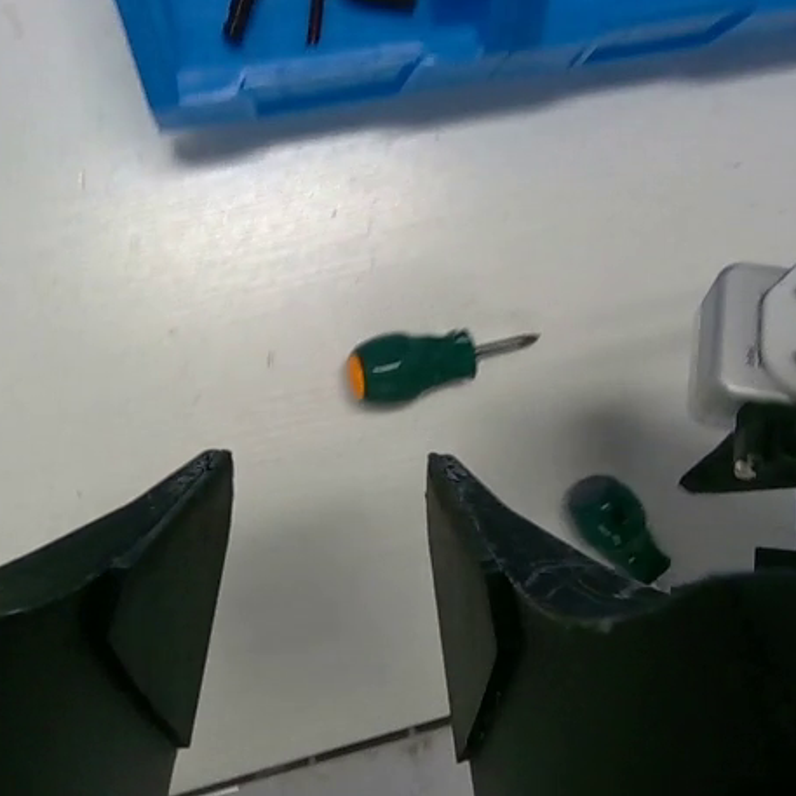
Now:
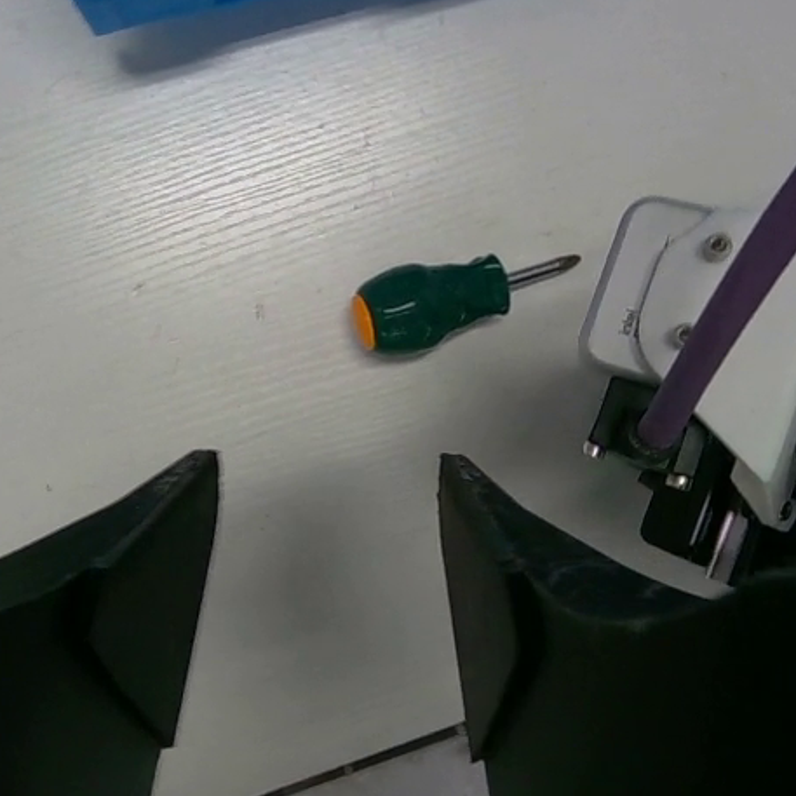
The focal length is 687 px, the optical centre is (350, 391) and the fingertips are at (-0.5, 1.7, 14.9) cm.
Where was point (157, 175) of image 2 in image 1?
[196, 242]
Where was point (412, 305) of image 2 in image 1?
[398, 364]
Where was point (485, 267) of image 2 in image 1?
[457, 339]
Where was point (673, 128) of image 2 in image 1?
[623, 237]
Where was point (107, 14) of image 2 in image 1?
[170, 114]
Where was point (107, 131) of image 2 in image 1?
[159, 204]
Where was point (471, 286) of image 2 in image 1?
[445, 353]
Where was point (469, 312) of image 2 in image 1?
[443, 374]
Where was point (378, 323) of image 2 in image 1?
[369, 377]
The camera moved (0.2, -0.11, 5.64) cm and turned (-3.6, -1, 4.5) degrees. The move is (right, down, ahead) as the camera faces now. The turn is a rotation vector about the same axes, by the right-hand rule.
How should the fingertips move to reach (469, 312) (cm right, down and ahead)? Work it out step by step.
Same point in image 1: (443, 374)
Lens distortion: small
Corrected for the turn = (443, 374) rotated by (3.6, 1, -4.5) degrees = (452, 323)
Parallax in x = 452 − 469 = -17 px
Pixels from centre = 452 − 350 = 102 px
Depth = (focal length × move right − pixels from centre × move ahead) / parallax = (687 × 0.2 − 102 × 5.64) / (-17) = (137.4 − 575.28) / (-17) = -437.88 / (-17) = 25.8 cm
Right of the camera = (x − centre x) × depth / focal length = (469 − 350) × 25.8 / 687 = 4.5 cm
Down from the camera = (y − centre y) × depth / focal length = (312 − 391) × 25.8 / 687 = -3.0 cm
Offset = (right, down, depth) − fingertips = (4.5, -3.0, 25.8) − (-0.5, 1.7, 14.9) = (5.0, -4.7, 10.9) cm
Would the fingertips close on that exact spot? no
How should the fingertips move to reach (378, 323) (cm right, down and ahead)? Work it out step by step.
Same point in image 1: (369, 377)
Lens distortion: small
Corrected for the turn = (369, 377) rotated by (3.6, 1, -4.5) degrees = (378, 332)
Parallax in y = 332 − 323 = 9 px, too small to triangulate
Estimated depth ≈ 25.5 cm
Right of the camera = (x − centre x) × depth / focal length = (378 − 350) × 25.5 / 687 = 1.0 cm
Down from the camera = (y − centre y) × depth / focal length = (323 − 391) × 25.5 / 687 = -2.5 cm
Offset = (right, down, depth) − fingertips = (1.0, -2.5, 25.5) − (-0.5, 1.7, 14.9) = (1.5, -4.2, 10.6) cm
Would the fingertips close on that exact spot? no
